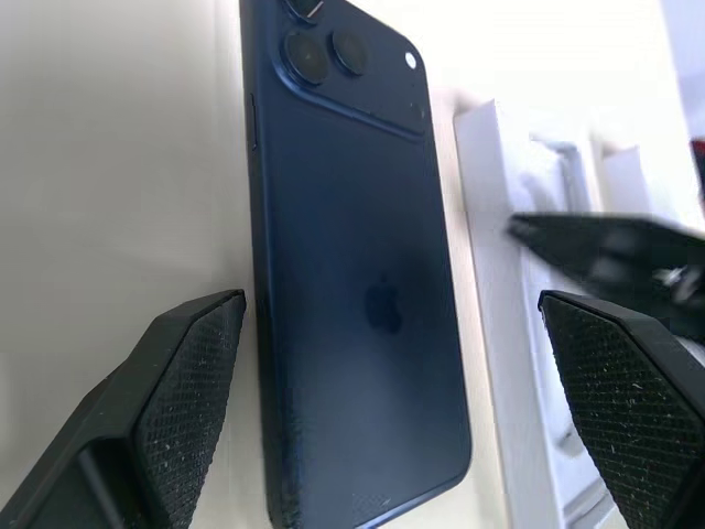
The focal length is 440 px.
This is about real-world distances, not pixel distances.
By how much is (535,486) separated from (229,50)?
18.3 cm

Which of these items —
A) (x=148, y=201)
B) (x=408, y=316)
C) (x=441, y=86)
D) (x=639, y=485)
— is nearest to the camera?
(x=639, y=485)

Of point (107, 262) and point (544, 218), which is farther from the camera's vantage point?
point (544, 218)

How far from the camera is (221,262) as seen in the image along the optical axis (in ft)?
0.346

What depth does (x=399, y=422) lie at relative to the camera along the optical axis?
120 mm

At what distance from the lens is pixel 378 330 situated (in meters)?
0.120

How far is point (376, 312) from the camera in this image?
0.121 meters

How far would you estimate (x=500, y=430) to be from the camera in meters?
0.175

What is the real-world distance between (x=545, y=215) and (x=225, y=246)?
10.3 centimetres

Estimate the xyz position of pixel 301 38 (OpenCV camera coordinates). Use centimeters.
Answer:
(-1.4, -6.2, 11.6)

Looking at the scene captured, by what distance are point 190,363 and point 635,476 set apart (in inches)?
2.91

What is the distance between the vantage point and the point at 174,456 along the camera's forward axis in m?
0.065

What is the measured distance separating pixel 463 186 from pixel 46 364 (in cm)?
15.8

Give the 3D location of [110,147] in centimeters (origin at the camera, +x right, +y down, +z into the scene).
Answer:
(-5.2, -2.5, 9.2)

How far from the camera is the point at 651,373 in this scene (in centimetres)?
6.5

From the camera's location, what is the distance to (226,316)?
0.086 m

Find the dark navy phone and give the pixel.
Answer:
(362, 276)

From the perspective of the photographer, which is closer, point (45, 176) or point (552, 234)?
point (45, 176)
